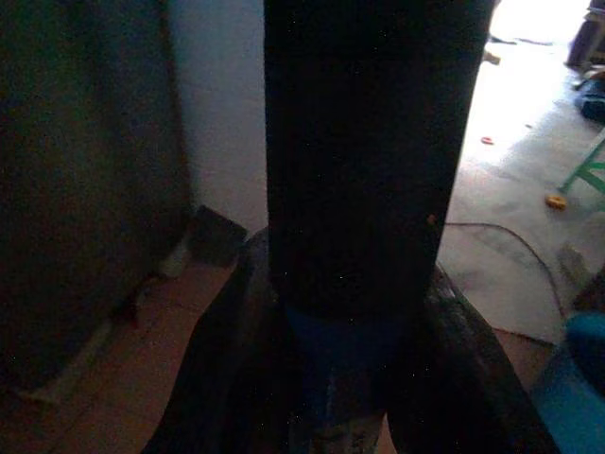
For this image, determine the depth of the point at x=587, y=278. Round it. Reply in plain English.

The point at x=587, y=278 sits about 115 cm away.

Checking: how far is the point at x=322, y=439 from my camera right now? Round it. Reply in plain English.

The point at x=322, y=439 sits about 8 cm away.

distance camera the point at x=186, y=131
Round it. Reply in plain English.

104 cm, roughly.

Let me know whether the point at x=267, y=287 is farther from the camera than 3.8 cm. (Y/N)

Y

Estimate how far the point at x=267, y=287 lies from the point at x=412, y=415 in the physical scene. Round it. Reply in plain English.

That's roughly 3 cm.

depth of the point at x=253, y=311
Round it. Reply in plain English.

Roughly 6 cm.

